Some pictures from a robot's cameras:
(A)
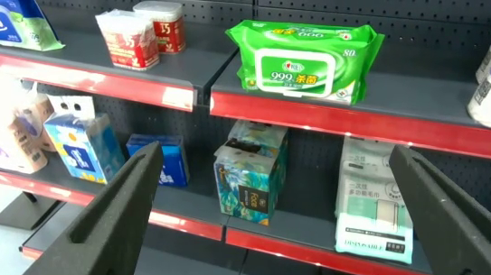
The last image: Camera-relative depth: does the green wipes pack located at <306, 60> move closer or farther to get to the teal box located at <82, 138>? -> farther
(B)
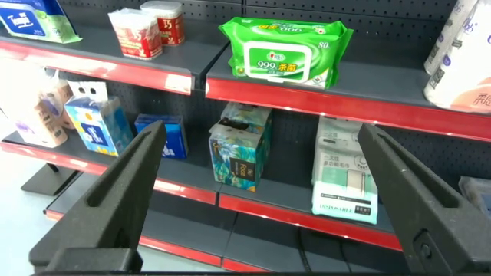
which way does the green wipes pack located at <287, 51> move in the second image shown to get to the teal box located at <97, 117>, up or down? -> down
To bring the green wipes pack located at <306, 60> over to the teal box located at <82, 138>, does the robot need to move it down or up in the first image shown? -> down
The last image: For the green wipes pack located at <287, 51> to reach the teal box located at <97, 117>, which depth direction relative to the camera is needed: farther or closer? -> farther
